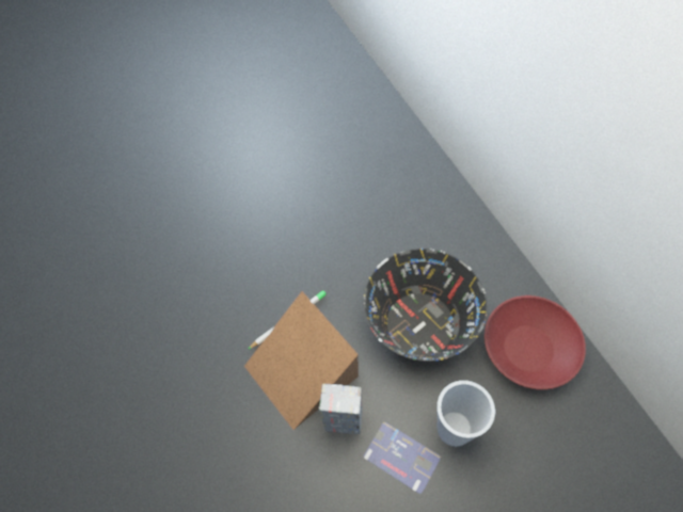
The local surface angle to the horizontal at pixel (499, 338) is 35°.
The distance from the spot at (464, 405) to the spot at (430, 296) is 17.8 cm.
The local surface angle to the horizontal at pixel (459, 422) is 1°.
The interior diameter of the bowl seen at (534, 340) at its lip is 12.9 cm.
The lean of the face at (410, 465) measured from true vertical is 90°.
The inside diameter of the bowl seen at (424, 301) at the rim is 16.2 cm.
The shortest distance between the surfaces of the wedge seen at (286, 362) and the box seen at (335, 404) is 0.7 cm.
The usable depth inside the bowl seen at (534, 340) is 3.1 cm.
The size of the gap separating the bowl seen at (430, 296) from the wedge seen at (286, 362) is 3.7 cm.
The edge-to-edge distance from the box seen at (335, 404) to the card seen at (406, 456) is 1.8 cm.
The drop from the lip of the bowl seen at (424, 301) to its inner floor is 7.7 cm.
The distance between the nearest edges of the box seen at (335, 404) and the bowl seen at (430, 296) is 7.0 cm.
